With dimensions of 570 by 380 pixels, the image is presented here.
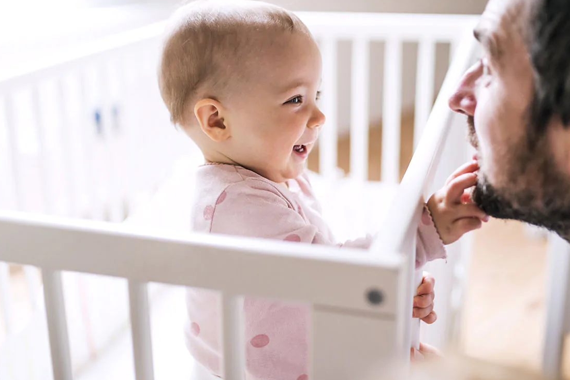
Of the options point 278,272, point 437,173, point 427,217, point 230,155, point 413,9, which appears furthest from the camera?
point 413,9

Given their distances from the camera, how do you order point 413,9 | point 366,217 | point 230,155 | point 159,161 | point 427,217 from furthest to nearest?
1. point 413,9
2. point 159,161
3. point 366,217
4. point 230,155
5. point 427,217

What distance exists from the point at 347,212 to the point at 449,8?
5.78 feet

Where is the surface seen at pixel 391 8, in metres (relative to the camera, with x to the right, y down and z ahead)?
(0.46, -0.79, 3.01)

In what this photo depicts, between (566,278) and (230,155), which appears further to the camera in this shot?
(566,278)

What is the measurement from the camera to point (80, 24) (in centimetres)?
205

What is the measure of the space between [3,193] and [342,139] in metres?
1.90

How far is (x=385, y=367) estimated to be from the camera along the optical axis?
1.61ft

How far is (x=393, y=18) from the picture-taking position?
171cm

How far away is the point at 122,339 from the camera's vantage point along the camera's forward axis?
1.50 m

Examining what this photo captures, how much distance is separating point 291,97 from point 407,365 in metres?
0.45

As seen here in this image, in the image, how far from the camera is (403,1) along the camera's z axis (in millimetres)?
2985

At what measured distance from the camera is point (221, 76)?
0.88 meters

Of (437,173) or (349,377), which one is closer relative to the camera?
(349,377)

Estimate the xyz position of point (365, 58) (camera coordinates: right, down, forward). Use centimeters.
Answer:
(20, -33, 174)

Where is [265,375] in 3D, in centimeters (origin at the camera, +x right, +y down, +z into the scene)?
(-2, 23, 85)

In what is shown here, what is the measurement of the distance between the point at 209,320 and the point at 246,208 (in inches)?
6.5

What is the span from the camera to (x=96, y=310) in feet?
4.84

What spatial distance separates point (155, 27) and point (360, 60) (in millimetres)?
515

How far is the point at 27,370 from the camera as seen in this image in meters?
1.26

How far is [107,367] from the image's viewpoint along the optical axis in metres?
1.37

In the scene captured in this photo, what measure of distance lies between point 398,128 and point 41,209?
1036 millimetres
